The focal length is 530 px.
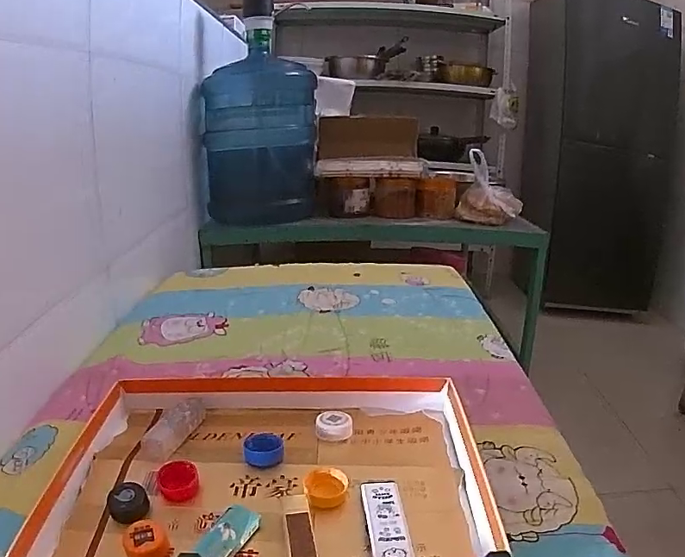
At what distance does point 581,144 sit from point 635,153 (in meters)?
0.27

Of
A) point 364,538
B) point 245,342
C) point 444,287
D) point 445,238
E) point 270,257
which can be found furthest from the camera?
point 270,257

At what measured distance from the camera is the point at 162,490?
328mm

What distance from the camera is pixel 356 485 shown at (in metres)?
0.35

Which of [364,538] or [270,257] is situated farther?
[270,257]

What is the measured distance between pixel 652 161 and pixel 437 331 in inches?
75.81

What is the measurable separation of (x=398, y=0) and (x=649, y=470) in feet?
6.73

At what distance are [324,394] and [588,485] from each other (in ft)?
0.77

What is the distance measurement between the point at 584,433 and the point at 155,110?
130.8 centimetres

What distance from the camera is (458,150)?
2315 millimetres

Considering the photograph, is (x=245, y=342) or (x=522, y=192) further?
(x=522, y=192)

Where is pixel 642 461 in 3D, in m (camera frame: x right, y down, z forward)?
(0.806, 0.440, 1.184)

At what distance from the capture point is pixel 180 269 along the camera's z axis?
1.04 meters

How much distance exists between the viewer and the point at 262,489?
0.34 metres

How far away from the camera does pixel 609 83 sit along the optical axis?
1.90 meters

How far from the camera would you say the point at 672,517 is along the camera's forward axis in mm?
969

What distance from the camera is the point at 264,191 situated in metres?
1.23

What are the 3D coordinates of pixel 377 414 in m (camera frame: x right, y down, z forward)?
(0.031, 0.117, 0.448)

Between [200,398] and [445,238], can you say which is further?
[445,238]

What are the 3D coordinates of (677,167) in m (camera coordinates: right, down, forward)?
(1.531, -0.626, 2.102)

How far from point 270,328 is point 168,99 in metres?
0.59

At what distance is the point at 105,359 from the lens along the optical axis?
0.57 meters

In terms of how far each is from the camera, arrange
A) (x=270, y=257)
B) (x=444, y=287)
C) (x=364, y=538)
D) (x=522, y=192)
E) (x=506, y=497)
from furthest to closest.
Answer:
(x=522, y=192)
(x=270, y=257)
(x=444, y=287)
(x=506, y=497)
(x=364, y=538)
